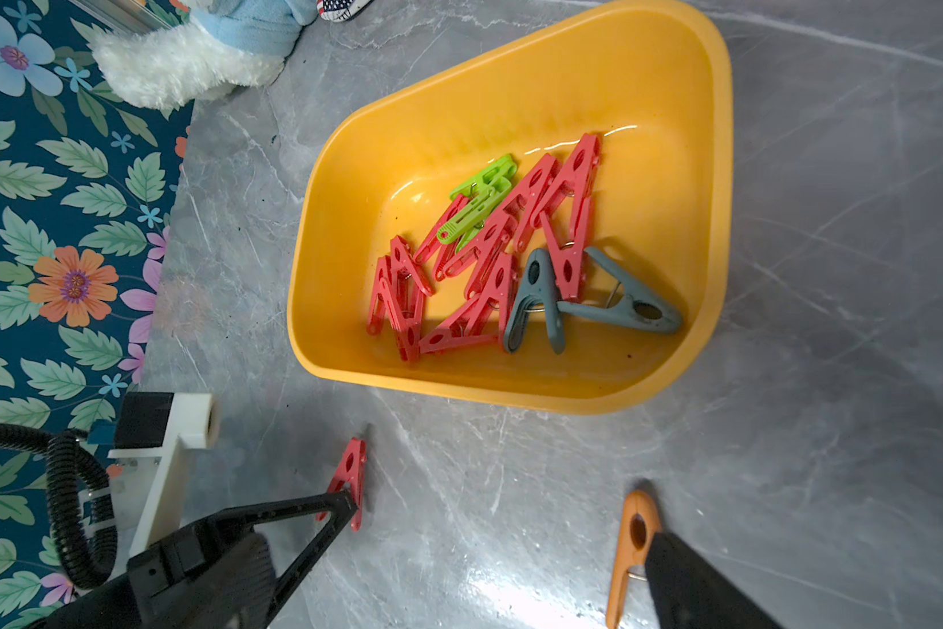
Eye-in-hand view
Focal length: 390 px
Is 0.09 meters more than the distance from the fingertips to the orange clothespin at (641,523)? Return JSON.

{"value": false}

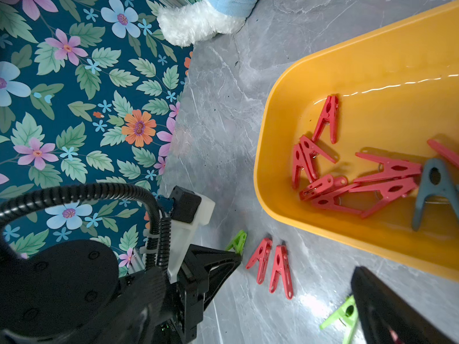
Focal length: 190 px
Is 0.2 meters more than the distance from the fingertips to the green clothespin at (345,314)? Return JSON.

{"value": true}

